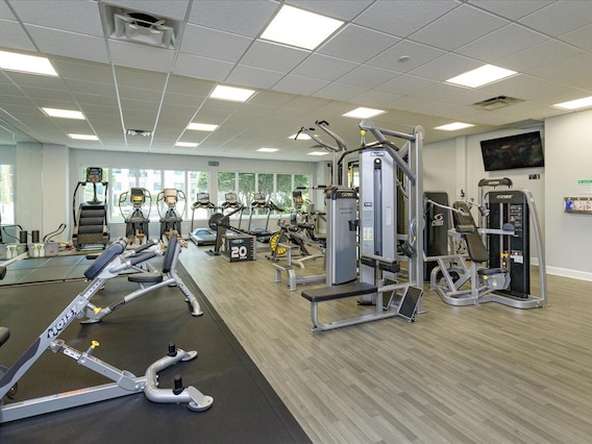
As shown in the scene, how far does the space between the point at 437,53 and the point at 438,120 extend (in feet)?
10.8

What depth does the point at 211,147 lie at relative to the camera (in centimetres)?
971

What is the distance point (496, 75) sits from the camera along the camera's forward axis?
402 cm

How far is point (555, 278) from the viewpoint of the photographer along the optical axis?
18.2ft

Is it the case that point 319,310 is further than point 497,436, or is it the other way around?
point 319,310

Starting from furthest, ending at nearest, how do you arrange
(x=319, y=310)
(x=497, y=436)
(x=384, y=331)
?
(x=319, y=310)
(x=384, y=331)
(x=497, y=436)

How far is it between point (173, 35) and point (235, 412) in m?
3.09

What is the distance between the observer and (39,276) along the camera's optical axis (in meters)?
5.51

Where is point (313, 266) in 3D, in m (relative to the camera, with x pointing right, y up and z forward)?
(0.34, -0.88, 6.68)

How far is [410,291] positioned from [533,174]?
4716mm

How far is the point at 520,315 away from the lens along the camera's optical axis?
3.80 meters

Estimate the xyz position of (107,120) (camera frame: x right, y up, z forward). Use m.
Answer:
(-3.56, 1.93, 6.43)

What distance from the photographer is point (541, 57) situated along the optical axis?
11.3 feet

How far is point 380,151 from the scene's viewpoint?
4.11 m

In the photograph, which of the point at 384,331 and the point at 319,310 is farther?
the point at 319,310

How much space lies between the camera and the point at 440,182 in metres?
8.57

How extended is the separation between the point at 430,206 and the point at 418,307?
7.39ft

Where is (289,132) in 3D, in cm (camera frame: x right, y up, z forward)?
(-15, 202, 766)

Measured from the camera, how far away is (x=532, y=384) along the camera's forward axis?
2347mm

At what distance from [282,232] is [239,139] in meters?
2.90

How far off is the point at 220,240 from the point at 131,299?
4.25 meters

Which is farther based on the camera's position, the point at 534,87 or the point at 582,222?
the point at 582,222

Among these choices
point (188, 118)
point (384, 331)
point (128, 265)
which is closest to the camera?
point (128, 265)
